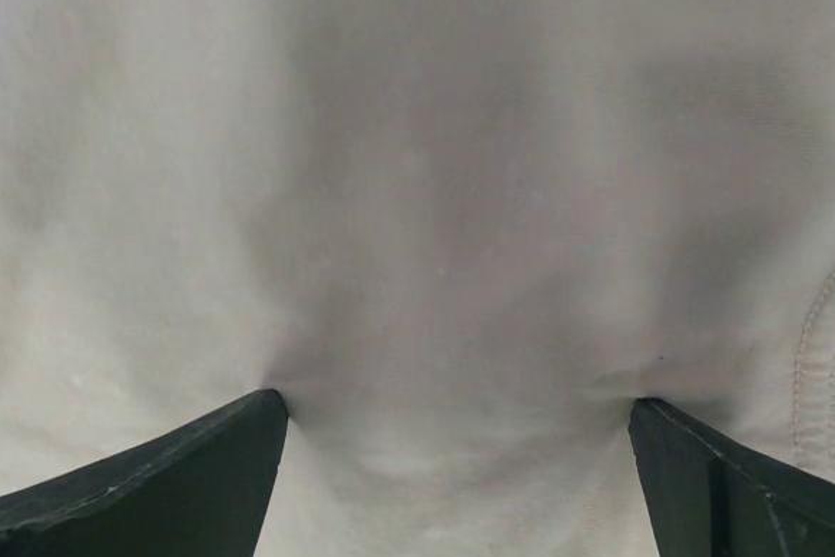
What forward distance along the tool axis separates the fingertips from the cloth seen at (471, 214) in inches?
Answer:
Looking down the gripper's axis, the fingertips are behind the cloth seen at (471, 214) by 0.8 inches.
